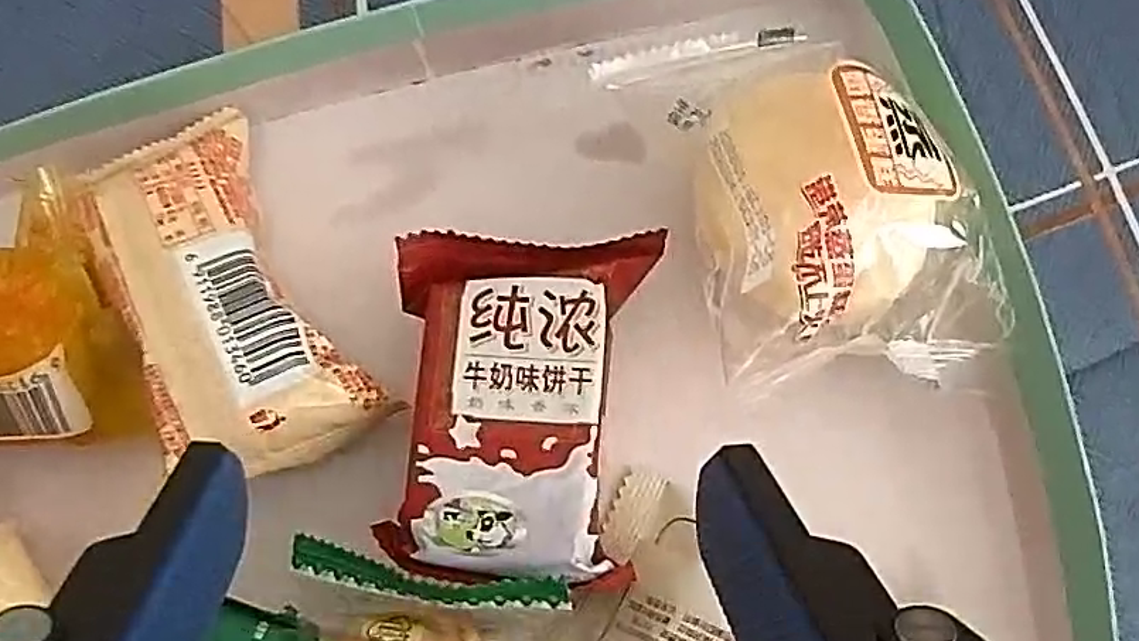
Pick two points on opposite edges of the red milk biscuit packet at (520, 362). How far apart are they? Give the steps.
Physical size: about 7.2 cm
Edge pixels: (502, 574), (531, 244)
Apparent size = sqrt((531 - 502)^2 + (574 - 244)^2) = 331 px
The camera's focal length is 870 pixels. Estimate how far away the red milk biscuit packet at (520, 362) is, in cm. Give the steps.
Depth = focal length * physical size / apparent size = 870 * 7.2 / 331 = 18.9 cm
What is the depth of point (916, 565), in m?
0.175
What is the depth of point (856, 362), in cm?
19.6
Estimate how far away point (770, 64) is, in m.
0.182
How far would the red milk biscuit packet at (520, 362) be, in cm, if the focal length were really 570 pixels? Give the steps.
Depth = focal length * physical size / apparent size = 570 * 7.2 / 331 = 12.4 cm
